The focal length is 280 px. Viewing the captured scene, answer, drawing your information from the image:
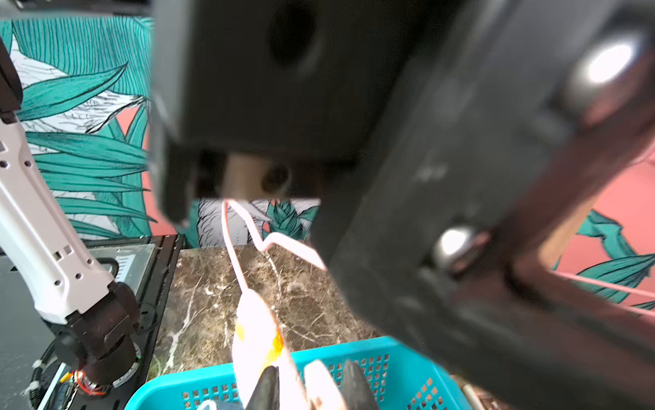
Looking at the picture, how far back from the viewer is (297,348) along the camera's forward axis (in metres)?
0.45

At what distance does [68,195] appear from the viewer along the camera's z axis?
0.54m

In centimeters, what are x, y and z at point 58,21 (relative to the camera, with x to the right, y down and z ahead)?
(-42.5, -27.0, 42.2)

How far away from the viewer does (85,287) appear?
29.3cm

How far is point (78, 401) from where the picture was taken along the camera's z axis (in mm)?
334

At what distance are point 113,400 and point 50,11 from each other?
0.42 meters

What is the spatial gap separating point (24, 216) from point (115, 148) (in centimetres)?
32.8

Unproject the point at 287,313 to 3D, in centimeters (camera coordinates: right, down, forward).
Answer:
(-7.3, 18.5, 49.7)

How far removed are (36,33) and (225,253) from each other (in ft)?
1.52

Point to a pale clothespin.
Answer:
(324, 400)

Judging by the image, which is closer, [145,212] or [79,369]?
[79,369]

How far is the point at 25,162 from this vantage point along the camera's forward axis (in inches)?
9.95

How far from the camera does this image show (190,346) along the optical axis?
0.42 m

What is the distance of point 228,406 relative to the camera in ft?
0.96

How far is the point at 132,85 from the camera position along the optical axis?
0.49 meters

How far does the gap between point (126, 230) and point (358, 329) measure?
55.5 centimetres

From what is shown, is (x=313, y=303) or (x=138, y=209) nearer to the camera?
(x=313, y=303)

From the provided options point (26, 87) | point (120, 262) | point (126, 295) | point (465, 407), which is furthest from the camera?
point (120, 262)
